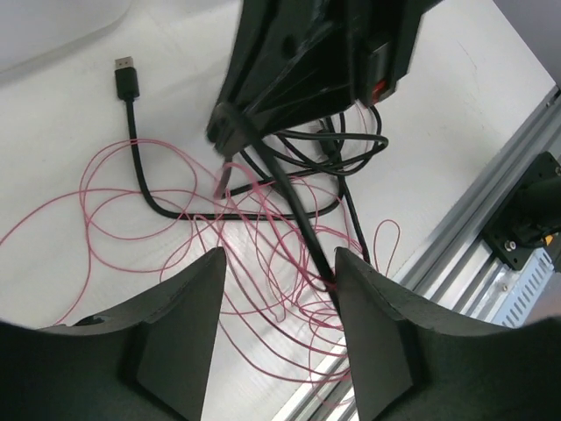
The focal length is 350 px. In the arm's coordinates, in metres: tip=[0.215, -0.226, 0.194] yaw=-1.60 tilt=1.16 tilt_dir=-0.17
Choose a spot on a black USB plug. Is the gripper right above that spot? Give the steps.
Black USB plug: pixel (125, 72)
Going straight down, the gripper lands at: (220, 282)
Offset right in the picture ≈ -0.101 m
Offset up in the picture ≈ 0.193 m
Picture right, in the arm's axes = (cos(yaw), sin(yaw)) = (cos(-1.60), sin(-1.60)) = (-0.029, -1.000)
Picture up, in the arm's axes = (-sin(yaw), cos(yaw)) = (1.000, -0.029)
Move = offset right × picture right + offset up × picture up = -0.101 × (-0.029, -1.000) + 0.193 × (1.000, -0.029) = (0.196, 0.095) m
New position = tip + move = (0.215, -0.226) + (0.196, 0.095) = (0.411, -0.131) m
Distance to move = √(0.196² + 0.095²) = 0.218 m
Lined up (within 0.02 m)? 0.218 ≥ 0.02, so no
